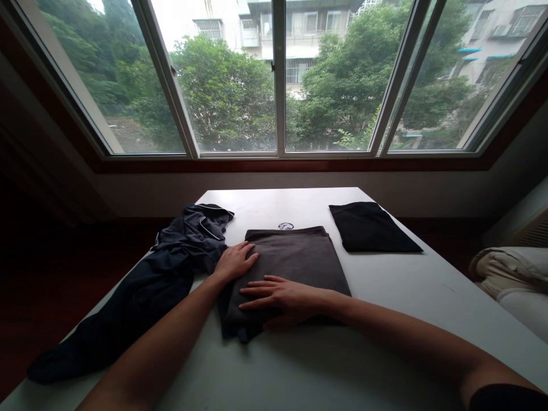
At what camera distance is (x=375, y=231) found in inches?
24.32

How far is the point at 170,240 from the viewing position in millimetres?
598

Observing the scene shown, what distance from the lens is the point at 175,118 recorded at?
1.230 m

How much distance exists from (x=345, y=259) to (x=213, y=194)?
842 mm

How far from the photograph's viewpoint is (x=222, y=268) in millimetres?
458

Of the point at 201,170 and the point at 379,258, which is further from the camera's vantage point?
the point at 201,170

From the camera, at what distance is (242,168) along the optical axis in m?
1.496

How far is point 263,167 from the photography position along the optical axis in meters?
1.486

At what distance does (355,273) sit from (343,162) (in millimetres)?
1265

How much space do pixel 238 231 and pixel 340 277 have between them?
1.319ft

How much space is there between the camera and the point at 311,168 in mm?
1542

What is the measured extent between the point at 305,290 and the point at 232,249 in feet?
0.849

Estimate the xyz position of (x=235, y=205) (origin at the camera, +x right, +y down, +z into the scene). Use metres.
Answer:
(-0.192, 0.002, 0.891)

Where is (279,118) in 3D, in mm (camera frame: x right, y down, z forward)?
(42, -798, 1225)

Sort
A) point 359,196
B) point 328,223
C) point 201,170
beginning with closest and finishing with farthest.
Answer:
point 328,223 → point 359,196 → point 201,170

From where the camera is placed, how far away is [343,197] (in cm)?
92.1

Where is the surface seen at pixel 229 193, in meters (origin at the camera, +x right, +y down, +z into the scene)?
(-0.265, -0.098, 1.074)

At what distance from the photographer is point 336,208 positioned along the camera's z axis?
2.630 ft

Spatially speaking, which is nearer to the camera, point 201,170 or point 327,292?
point 327,292

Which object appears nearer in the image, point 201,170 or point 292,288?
point 292,288

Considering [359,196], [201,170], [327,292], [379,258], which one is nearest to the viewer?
[327,292]

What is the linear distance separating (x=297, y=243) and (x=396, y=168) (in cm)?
153.0

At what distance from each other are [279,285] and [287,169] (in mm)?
1300
